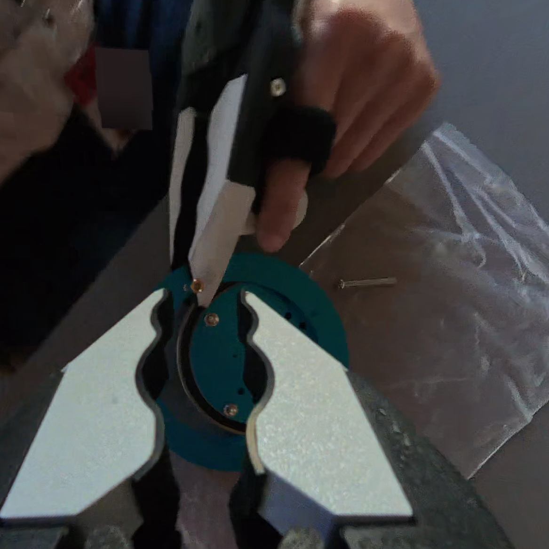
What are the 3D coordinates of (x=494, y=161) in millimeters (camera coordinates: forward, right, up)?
(286, 133, 65)

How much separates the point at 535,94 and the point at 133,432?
1.079 ft

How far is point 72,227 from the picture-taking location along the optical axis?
372 mm

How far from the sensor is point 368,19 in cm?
18.2

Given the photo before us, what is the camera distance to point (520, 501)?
255 mm

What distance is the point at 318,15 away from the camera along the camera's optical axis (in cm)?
18.0

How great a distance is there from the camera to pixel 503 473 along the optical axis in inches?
10.05

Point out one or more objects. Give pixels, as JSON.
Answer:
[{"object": "clear bag", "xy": [468, 299]}]

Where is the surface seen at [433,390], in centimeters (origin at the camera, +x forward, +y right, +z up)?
(25.3, 9.6, -7.8)

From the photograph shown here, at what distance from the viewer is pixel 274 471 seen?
0.066 meters

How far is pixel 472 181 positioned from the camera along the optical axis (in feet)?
0.922

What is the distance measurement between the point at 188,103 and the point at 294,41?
0.235 feet

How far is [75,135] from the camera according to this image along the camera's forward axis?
364mm
